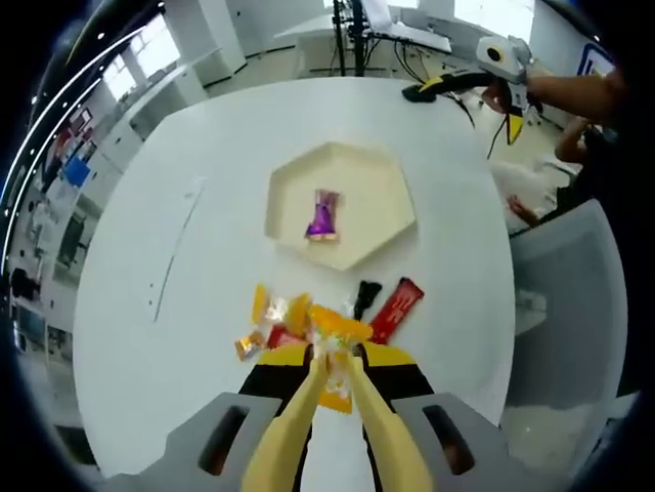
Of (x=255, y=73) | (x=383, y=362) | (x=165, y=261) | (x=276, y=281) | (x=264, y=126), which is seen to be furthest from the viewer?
(x=255, y=73)

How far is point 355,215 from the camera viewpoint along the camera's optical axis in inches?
11.89

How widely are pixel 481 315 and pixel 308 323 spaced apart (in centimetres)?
22.7

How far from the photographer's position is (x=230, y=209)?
1.115ft

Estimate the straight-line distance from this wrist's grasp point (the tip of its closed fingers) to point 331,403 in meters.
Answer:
0.057

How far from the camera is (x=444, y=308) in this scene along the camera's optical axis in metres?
0.244

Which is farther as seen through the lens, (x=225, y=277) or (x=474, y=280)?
(x=225, y=277)

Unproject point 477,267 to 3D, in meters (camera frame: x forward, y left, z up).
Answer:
(0.257, -0.201, -0.024)

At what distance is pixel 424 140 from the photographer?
358 millimetres

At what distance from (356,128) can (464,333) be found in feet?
1.327

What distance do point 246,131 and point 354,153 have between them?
29.6cm

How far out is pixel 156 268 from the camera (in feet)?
1.032

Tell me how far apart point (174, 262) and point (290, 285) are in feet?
0.772

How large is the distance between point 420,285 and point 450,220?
0.371 feet

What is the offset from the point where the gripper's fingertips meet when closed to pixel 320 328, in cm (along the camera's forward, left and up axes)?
(1.6, 0.7, -0.2)

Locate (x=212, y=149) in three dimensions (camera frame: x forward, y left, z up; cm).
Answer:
(42.7, 29.9, 24.7)

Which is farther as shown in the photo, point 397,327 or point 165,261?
point 165,261

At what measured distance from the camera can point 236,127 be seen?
1.471 ft

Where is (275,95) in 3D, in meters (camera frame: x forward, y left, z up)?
(0.496, 0.171, 0.447)

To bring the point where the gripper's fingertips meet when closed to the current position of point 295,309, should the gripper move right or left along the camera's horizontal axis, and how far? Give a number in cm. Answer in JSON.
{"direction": "left", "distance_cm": 4.4}

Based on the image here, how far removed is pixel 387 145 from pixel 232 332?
0.401 metres

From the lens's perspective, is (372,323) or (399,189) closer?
(372,323)

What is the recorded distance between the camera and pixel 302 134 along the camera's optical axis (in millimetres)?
396

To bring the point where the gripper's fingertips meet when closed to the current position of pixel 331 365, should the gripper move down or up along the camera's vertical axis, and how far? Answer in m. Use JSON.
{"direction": "down", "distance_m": 0.022}

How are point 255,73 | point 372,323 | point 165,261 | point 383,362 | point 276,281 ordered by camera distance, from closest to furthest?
point 383,362 → point 372,323 → point 276,281 → point 165,261 → point 255,73

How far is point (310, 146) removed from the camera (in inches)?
14.89

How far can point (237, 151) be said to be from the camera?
0.404 meters
